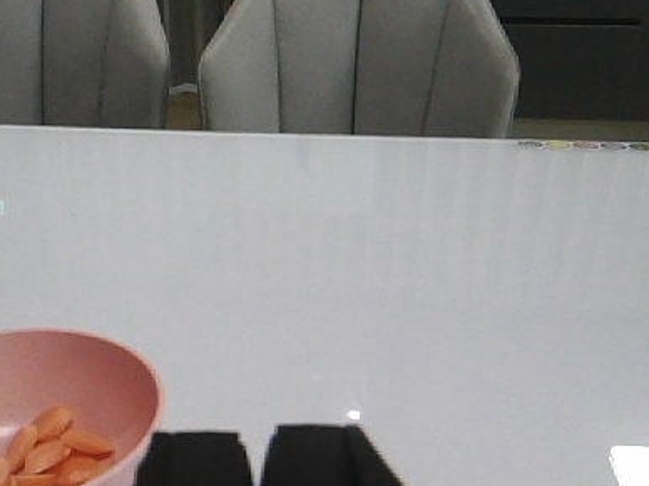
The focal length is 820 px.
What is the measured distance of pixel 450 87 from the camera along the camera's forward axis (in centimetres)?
114.2

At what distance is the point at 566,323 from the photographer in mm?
531

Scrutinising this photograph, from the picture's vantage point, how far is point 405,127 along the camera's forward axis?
118.3 centimetres

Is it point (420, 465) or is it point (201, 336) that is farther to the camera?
point (201, 336)

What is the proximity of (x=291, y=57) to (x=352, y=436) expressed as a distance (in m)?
1.101

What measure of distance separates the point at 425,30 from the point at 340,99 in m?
0.148

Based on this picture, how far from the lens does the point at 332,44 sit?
118.3cm

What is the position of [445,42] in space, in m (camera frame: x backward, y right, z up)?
(-1.145, 0.163, 0.272)

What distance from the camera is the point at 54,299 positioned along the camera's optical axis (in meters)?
0.541

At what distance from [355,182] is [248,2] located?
49.9 centimetres

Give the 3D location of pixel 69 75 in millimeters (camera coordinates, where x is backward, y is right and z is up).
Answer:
(-1200, -379, 249)

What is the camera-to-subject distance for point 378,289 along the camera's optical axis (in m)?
0.565

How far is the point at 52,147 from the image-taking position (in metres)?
0.839

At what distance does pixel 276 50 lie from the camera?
3.830 ft

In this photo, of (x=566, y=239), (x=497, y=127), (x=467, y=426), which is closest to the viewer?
(x=467, y=426)

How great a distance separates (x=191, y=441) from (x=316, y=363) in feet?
1.215

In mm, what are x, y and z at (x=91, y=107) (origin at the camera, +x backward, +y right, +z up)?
(-1201, -347, 202)

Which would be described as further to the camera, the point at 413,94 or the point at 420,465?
the point at 413,94

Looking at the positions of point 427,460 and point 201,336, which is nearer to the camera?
point 427,460

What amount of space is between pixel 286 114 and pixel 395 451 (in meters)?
0.836

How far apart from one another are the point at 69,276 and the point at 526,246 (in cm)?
34.1

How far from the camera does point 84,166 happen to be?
79.1 cm

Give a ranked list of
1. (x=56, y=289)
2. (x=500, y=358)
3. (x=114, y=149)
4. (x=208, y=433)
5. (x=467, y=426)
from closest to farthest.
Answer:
(x=208, y=433) → (x=467, y=426) → (x=500, y=358) → (x=56, y=289) → (x=114, y=149)
